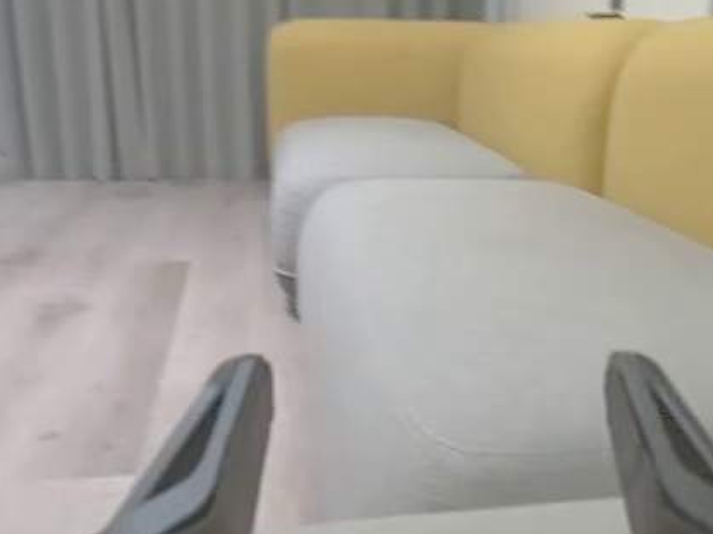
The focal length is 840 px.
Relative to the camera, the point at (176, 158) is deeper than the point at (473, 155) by 1.66 m.
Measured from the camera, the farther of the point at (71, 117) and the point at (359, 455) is the point at (71, 117).
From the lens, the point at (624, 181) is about 1.59 m away.
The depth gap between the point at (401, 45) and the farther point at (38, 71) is 0.69 m.
